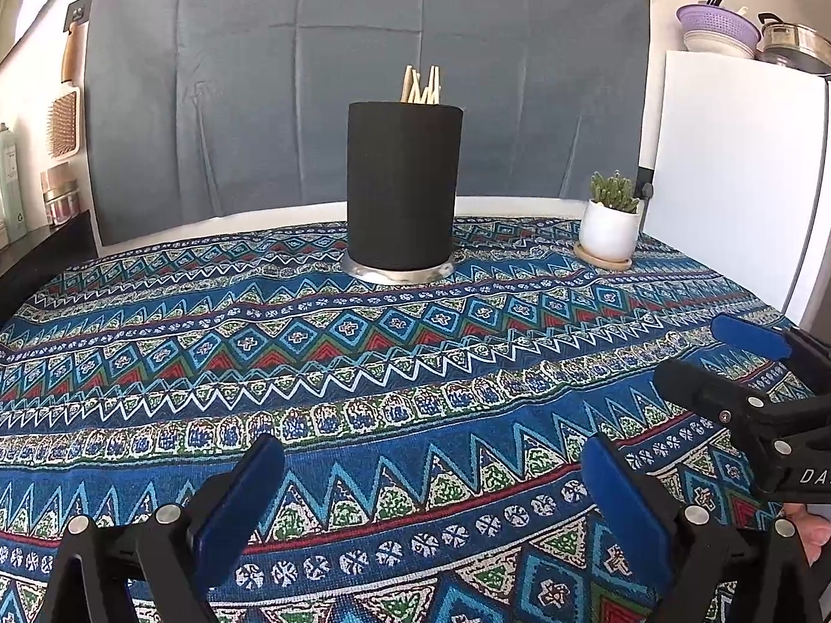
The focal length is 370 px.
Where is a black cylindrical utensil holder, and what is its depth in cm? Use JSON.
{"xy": [402, 187], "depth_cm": 28.1}
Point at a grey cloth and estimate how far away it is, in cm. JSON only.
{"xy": [366, 61], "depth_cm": 46.9}
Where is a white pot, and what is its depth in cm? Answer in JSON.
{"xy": [611, 223], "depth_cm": 40.1}
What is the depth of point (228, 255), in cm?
37.6
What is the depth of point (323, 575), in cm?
11.6
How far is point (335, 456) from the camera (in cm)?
16.9
